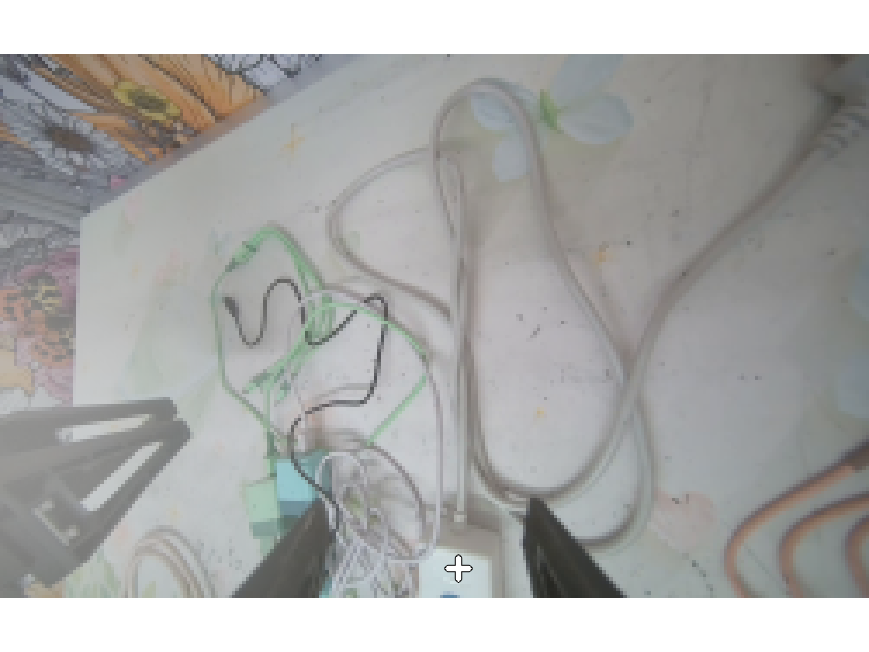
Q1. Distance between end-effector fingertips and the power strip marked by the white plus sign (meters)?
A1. 0.129

